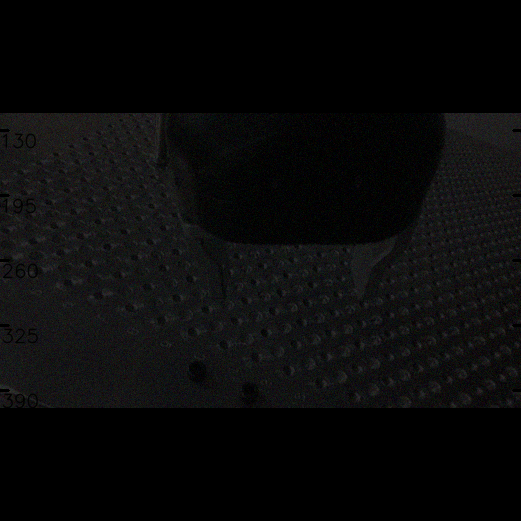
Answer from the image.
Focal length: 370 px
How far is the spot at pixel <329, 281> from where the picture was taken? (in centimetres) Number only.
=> 28.7
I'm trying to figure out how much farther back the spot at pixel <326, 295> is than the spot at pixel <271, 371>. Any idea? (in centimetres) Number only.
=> 5.9
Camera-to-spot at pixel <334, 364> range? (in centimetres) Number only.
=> 22.9
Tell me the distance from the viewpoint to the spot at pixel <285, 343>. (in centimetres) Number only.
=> 23.1
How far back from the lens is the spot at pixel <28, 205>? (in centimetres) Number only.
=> 26.8
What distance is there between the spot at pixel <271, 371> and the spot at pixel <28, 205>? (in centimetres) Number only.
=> 21.0
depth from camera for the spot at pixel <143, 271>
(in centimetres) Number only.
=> 24.7
